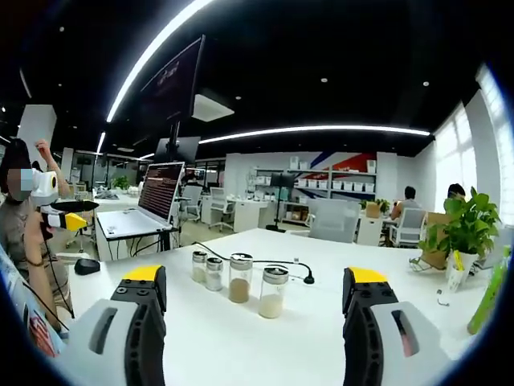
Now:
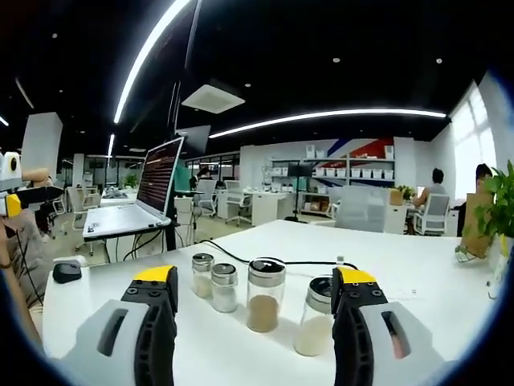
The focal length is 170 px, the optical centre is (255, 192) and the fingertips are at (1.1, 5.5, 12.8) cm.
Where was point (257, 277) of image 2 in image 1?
[236, 265]
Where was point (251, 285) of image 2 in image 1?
[232, 270]
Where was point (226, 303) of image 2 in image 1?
[215, 284]
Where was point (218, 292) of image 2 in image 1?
[210, 276]
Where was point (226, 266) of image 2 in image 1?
[215, 259]
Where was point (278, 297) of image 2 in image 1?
[248, 279]
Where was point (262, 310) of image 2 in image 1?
[238, 288]
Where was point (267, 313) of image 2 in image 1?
[241, 290]
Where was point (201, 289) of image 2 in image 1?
[198, 275]
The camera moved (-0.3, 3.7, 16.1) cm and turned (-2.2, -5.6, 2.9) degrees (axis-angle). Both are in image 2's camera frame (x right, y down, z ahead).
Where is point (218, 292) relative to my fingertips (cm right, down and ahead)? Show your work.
Same point in image 1: (210, 276)
Lens distortion: large, but it mostly cancels out here
Without the rotation = (210, 276) rotated by (2.2, 5.6, -2.9) degrees = (232, 268)
Disparity in y = 268 - 292 = -24 px
Pixels from centre = 268 - 192 = 76 px
Depth = (focal length * move down - pixels from centre * move ahead) / disparity = (170 * 3.7 - 76 * 16.1) / (-24) = (629 - 1223.6) / (-24) = -594.6 / (-24) = 24.8 cm
Right of the camera: about -6.3 cm
Down from the camera: about 16.8 cm
Offset = (right, down, depth) - fingertips = (-6.3, 16.8, 24.8) - (1.1, 5.5, 12.8) = (-7.4, 11.3, 12.0) cm
Between the fingers? no
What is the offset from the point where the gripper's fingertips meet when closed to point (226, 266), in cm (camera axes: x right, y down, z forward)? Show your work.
Same point in image 1: (215, 259)
Lens distortion: too large to triangulate
Depth: about 27.4 cm
Right of the camera: about -5.0 cm
Down from the camera: about 12.9 cm
Offset = (right, down, depth) - fingertips = (-5.0, 12.9, 27.4) - (1.1, 5.5, 12.8) = (-6.1, 7.4, 14.6) cm
Between the fingers? no
